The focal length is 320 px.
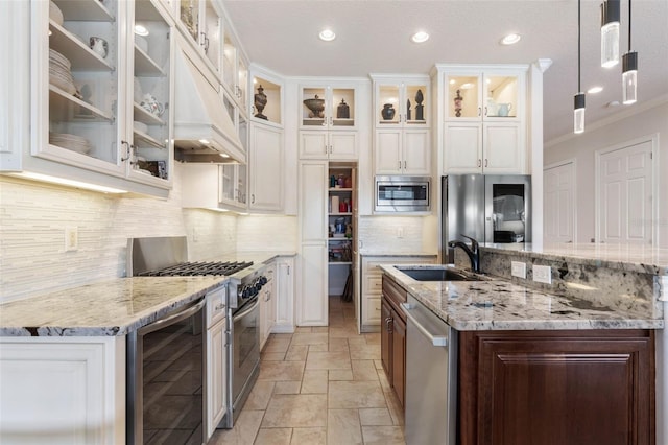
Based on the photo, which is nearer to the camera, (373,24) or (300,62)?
(373,24)

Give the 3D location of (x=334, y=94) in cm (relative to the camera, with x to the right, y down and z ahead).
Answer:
(1, -159, 403)

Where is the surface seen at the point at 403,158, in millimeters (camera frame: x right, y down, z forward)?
(808, -747, 3760)

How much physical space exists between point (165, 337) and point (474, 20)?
10.4ft

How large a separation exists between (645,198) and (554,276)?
4528mm

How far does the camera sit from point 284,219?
4016 mm

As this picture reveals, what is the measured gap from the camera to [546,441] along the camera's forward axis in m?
1.05

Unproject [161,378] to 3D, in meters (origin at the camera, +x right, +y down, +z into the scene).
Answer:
(-0.65, 0.59, 1.21)

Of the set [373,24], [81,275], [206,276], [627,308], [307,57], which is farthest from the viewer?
[307,57]

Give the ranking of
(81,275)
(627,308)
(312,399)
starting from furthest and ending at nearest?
(312,399) > (81,275) > (627,308)

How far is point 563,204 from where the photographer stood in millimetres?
6164

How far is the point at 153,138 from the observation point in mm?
1725

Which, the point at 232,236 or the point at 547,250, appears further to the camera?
the point at 232,236

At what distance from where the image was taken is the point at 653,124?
14.6 feet

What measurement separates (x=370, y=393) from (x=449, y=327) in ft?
5.07

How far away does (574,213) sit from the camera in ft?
19.2

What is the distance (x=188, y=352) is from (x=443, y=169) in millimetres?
3055

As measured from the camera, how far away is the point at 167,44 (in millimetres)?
1773

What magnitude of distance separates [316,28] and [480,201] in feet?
7.58

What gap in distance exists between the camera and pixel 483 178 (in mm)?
3402

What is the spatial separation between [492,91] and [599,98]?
171cm

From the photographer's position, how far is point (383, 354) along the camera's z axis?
2.47m

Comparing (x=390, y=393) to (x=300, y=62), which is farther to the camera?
(x=300, y=62)
